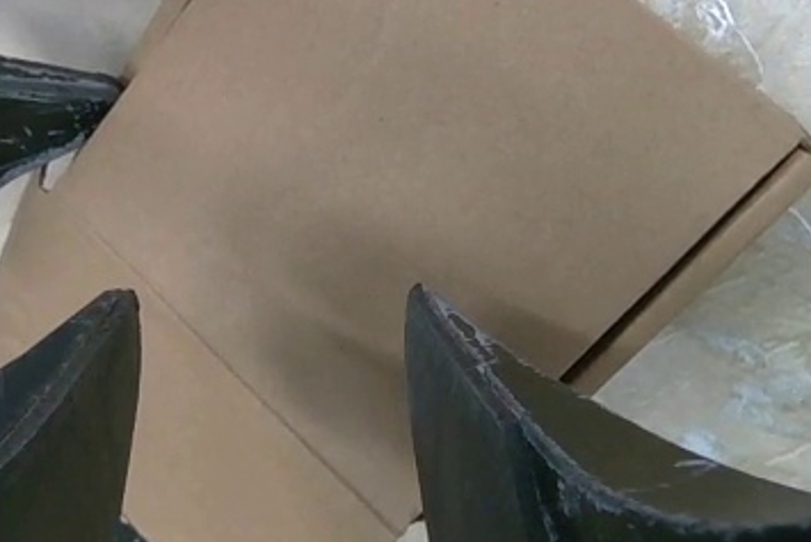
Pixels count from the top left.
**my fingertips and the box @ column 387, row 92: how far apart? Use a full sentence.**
The distance from the fingertips to the box @ column 387, row 92 is 4.7 cm.

